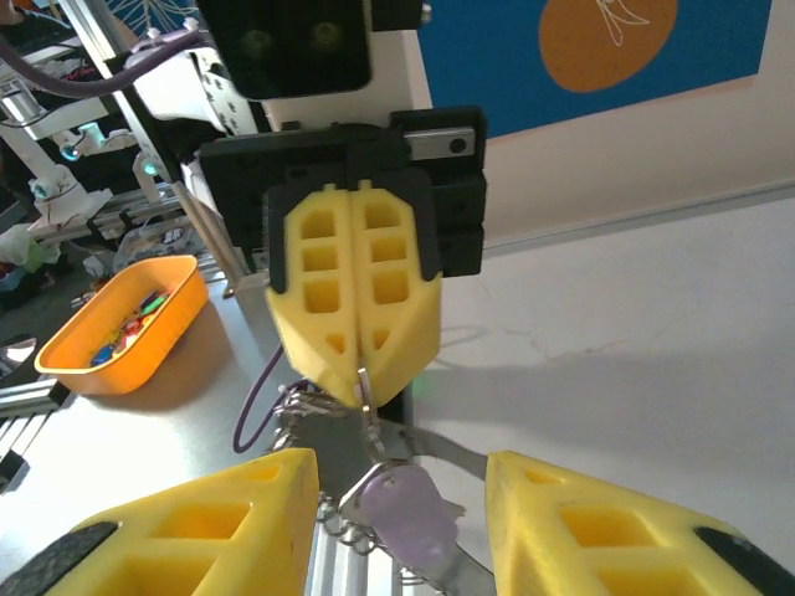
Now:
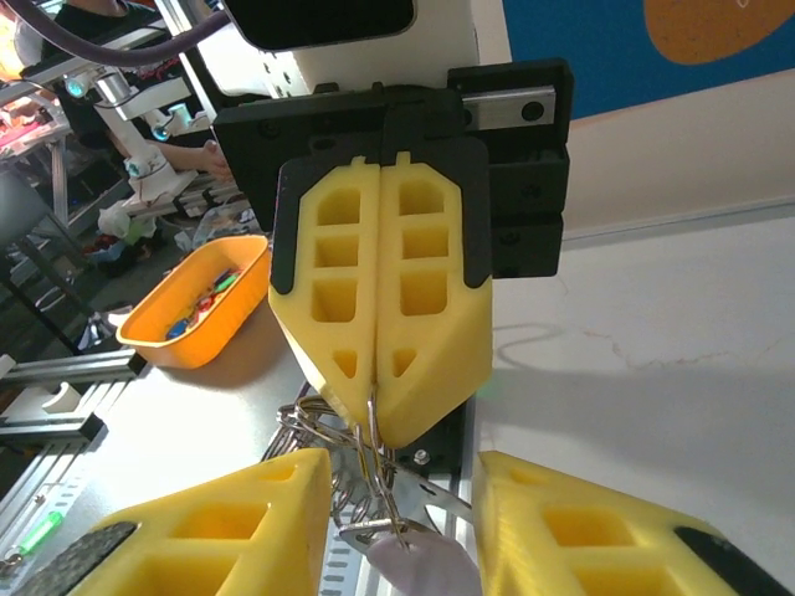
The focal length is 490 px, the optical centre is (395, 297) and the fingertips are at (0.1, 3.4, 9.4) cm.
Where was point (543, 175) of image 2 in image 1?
[467, 195]
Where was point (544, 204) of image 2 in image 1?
[468, 217]
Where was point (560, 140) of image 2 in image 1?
[478, 167]
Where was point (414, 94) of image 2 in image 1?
[368, 134]
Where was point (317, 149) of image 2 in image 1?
[292, 178]
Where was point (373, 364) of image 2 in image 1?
[358, 342]
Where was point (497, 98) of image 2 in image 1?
[430, 136]
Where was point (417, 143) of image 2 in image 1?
[375, 172]
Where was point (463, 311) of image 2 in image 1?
[422, 298]
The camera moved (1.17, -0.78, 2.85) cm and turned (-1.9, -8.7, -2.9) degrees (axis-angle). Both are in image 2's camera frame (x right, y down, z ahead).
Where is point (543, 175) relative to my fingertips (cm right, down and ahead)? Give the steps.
Match in image 1: (467, 195)
Lens distortion: small
Without the rotation = (467, 195) rotated by (1.9, 8.7, 2.9) degrees = (552, 180)
Parallax in x = 552 - 543 = 9 px, too small to triangulate
Depth by eye ≈ 14.3 cm
Right of the camera = (x - centre x) × depth / focal length = (543 - 395) × 14.3 / 490 = 4.3 cm
Down from the camera = (y - centre y) × depth / focal length = (175 - 297) × 14.3 / 490 = -3.6 cm
Offset = (right, down, depth) - fingertips = (4.3, -3.6, 14.3) - (0.1, 3.4, 9.4) = (4.2, -7.0, 4.9) cm
If I closed now, would that point be between the fingertips? no
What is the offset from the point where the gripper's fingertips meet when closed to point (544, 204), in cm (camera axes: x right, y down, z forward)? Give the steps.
Match in image 1: (468, 217)
Lens distortion: small
Without the rotation = (468, 217) rotated by (1.9, 8.7, 2.9) degrees = (552, 203)
Parallax in x = 552 - 544 = 8 px, too small to triangulate
Depth by eye ≈ 14.9 cm
Right of the camera = (x - centre x) × depth / focal length = (544 - 395) × 14.9 / 490 = 4.5 cm
Down from the camera = (y - centre y) × depth / focal length = (204 - 297) × 14.9 / 490 = -2.8 cm
Offset = (right, down, depth) - fingertips = (4.5, -2.8, 14.9) - (0.1, 3.4, 9.4) = (4.4, -6.2, 5.5) cm
If I closed now, would that point be between the fingertips? no
